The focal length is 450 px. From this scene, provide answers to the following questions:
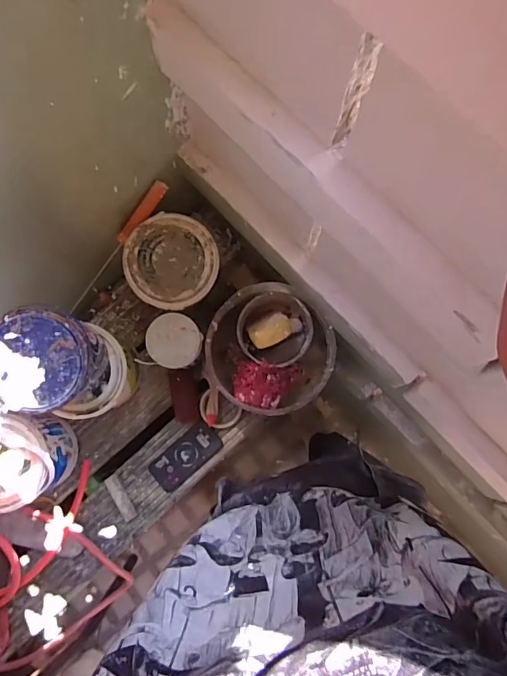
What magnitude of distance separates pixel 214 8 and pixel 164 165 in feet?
1.120

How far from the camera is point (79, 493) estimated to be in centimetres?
89.9

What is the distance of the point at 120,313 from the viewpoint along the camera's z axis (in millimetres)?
1030

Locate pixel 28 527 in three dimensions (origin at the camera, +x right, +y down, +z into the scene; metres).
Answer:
(-0.482, 0.406, 0.912)

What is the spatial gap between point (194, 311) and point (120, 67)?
0.506 metres

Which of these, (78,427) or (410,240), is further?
(78,427)

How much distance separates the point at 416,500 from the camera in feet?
1.846

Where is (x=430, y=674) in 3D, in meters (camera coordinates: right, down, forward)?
(0.089, 0.170, 0.223)

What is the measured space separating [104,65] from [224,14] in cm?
17.1

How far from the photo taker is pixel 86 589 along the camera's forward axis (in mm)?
1401

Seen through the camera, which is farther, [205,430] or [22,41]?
[205,430]

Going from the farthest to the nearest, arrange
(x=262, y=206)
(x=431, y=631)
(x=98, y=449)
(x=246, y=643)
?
(x=98, y=449) > (x=262, y=206) > (x=246, y=643) > (x=431, y=631)

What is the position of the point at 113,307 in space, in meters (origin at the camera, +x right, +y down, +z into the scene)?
(-0.326, -0.068, 1.028)

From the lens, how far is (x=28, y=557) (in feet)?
3.055

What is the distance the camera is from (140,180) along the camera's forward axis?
0.808m

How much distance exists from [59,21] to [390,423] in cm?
92.3

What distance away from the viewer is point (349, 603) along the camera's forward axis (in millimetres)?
311

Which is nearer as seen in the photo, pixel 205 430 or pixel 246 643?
pixel 246 643

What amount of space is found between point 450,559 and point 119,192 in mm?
737

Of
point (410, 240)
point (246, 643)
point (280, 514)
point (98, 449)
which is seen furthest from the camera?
point (98, 449)

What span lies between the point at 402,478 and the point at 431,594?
1.031ft

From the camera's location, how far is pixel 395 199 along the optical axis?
0.507 m

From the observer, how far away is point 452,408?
720 millimetres
